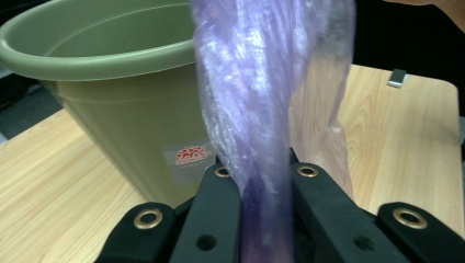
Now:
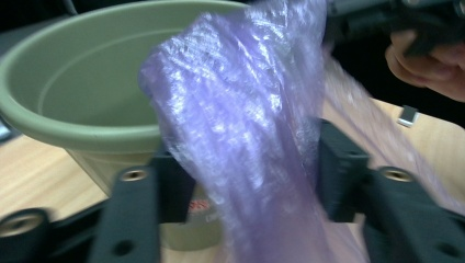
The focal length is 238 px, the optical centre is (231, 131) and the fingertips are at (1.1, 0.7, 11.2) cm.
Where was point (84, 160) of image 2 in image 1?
[84, 107]
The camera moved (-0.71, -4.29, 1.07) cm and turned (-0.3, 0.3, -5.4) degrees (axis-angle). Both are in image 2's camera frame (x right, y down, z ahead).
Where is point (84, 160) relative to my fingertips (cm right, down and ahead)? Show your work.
Same point in image 1: (84, 107)
Lens distortion: small
With the camera's turn undone = (84, 107) rotated by (0.3, -0.3, 5.4) degrees = (85, 92)
Shift in y = 92 - 160 = -68 px
Pixels from centre = 92 - 131 = -39 px
Depth = (focal length × move down - pixels from centre × move ahead) / shift = (238 × (-4.29) - (-39) × 1.07) / (-68) = (-1021.02 - (-41.73)) / (-68) = -979.29 / (-68) = 14.4 cm
Right of the camera = (x - centre x) × depth / focal length = (84 - 231) × 14.4 / 238 = -8.9 cm
Down from the camera = (y - centre y) × depth / focal length = (160 - 131) × 14.4 / 238 = 1.8 cm
From the fingertips = (right, down, depth) - fingertips = (-8.9, 1.8, 14.4) - (1.1, 0.7, 11.2) = (-10.0, 1.1, 3.2) cm
Between the fingers? no
